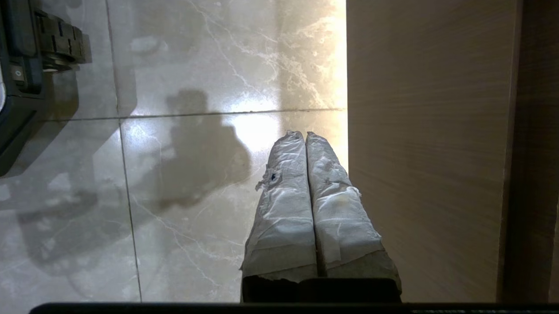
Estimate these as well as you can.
[request] From where this photo was taken, how far away is the spot at pixel <242, 157>? (Unit: centimetres) Just the number.
[reply] 55.0
[request] Depth of the spot at pixel <179, 41> from the viewer? (Unit: centimetres) Just the number.
[reply] 51.0
[request] Along the viewing direction, how far away is the spot at pixel <189, 111>? (Unit: centimetres) Just the number.
[reply] 52.5
[request] Say whether the spot at pixel <250, 82> is located less than 20 centimetres from the camera that shot this. Write 1 for yes and 0 for no.
[reply] 0
[request] Please tell me the depth of the spot at pixel <187, 51> as seen from the camera. (Unit: centimetres) Just the number.
[reply] 51.3
[request] Camera distance of the spot at pixel <195, 242>? (Unit: centimetres) Just the number.
[reply] 55.6
